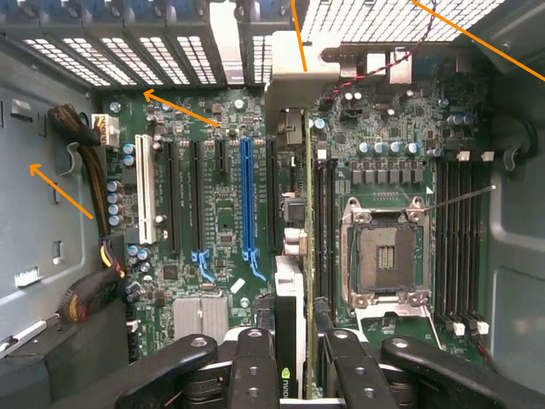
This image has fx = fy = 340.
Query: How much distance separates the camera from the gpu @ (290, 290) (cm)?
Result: 13
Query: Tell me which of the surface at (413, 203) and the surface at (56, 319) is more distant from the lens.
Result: surface at (413, 203)
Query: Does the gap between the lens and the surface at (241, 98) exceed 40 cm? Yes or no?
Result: no
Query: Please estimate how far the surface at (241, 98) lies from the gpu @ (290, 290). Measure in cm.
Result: 19
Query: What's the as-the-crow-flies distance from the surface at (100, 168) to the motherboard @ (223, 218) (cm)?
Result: 10
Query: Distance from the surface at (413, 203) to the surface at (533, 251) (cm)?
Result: 9
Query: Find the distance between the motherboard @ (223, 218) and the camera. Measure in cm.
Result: 28
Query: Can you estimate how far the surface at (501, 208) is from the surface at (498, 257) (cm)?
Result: 4
